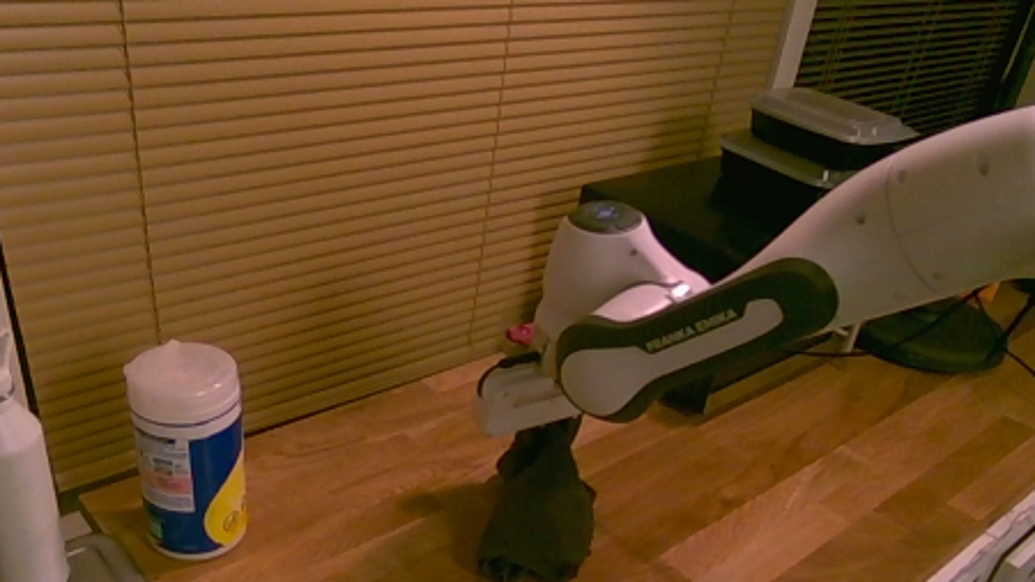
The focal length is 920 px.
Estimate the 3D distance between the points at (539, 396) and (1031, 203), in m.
0.491
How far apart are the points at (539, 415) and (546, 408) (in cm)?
1.1
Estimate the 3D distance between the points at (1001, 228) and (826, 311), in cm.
11.7
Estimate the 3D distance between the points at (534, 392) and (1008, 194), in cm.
47.4
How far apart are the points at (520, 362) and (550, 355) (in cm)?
3.3
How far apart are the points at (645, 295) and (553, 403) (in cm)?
20.1
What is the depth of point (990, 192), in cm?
56.8
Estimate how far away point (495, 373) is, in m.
0.927
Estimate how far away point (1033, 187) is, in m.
0.554
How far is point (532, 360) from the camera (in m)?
0.934
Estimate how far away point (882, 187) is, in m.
0.628
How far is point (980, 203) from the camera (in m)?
0.573
